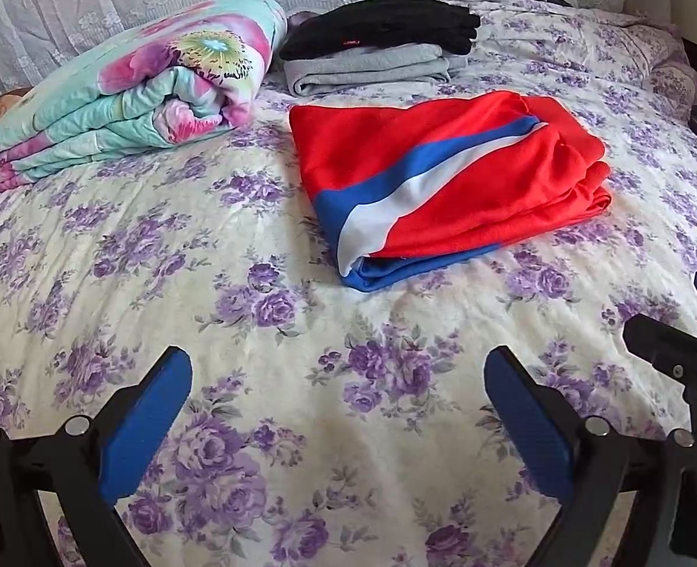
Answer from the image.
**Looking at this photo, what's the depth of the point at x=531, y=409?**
About 0.079 m from the camera.

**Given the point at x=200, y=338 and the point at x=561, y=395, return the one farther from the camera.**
The point at x=200, y=338 is further.

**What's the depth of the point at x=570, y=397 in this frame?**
It's about 0.142 m away.

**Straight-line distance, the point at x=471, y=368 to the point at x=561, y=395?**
My estimate is 0.083 m.

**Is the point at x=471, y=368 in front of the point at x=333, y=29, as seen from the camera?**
Yes

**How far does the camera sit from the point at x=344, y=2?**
The depth is 0.546 m.

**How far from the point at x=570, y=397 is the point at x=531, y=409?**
They're about 0.090 m apart.

